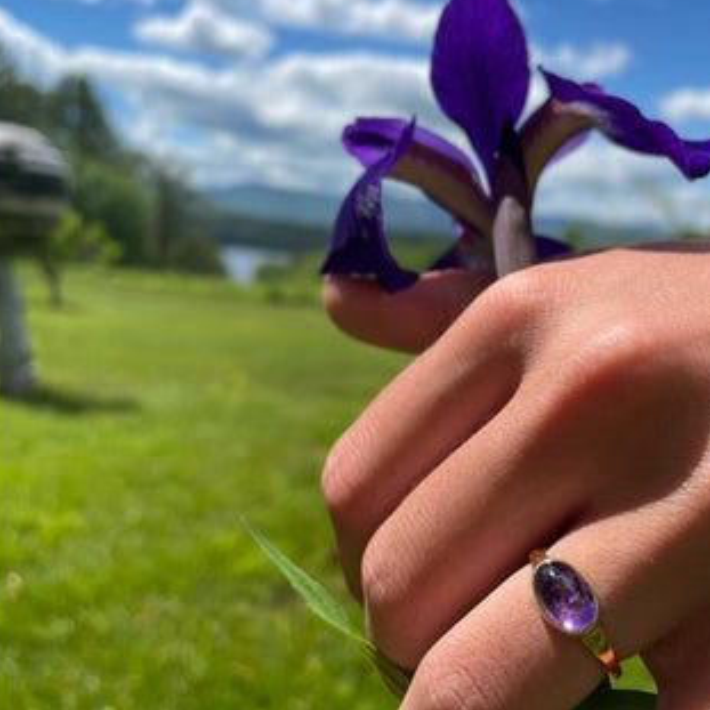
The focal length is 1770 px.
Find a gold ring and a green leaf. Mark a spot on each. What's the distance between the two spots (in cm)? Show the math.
Gold ring: pixel (571, 606), depth: about 23.5 cm
Green leaf: pixel (329, 610), depth: about 26.7 cm
Difference in the image plane: about 3.4 cm
Depth difference = 26.7 - 23.5 = 3.2 cm
Total distance = sqrt(difference in the image plane^2 + depth difference^2) = sqrt(3.4^2 + 3.2^2) = 4.7 cm
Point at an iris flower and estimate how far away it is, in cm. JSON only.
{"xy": [496, 142], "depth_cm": 27.2}
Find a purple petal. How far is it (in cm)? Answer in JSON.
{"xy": [480, 62], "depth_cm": 27.3}
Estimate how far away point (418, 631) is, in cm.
25.1
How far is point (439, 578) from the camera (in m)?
0.247
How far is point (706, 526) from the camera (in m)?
0.235
